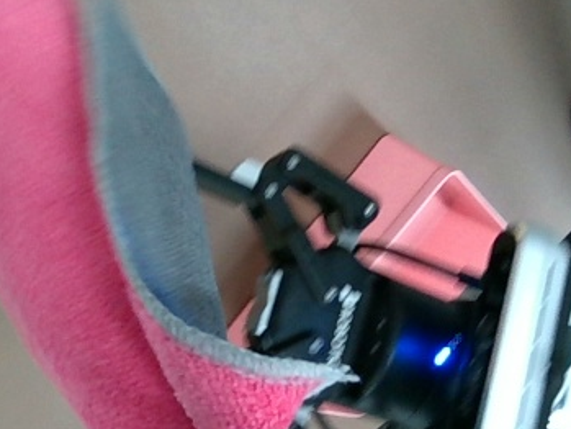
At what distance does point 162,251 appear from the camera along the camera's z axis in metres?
0.165

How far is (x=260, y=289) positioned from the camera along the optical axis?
0.933ft

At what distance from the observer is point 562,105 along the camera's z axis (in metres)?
0.918

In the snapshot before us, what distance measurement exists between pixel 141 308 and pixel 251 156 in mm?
471

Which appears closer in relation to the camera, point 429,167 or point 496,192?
point 429,167

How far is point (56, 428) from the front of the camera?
0.668m

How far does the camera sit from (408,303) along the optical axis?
28.0 centimetres

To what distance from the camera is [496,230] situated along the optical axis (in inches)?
31.38

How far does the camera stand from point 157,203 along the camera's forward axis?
6.81 inches

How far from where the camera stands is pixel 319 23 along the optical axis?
572mm

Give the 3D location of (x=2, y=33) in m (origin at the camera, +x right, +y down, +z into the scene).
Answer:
(-0.084, -0.053, 0.190)

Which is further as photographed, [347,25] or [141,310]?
[347,25]

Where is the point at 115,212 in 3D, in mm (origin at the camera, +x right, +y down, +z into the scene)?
(-44, 0, 162)

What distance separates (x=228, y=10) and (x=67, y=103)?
0.351m

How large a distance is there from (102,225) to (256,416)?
6.6 centimetres

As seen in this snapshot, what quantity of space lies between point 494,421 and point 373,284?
3.09 inches

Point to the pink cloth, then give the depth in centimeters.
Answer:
[35, 184], 17.4 centimeters
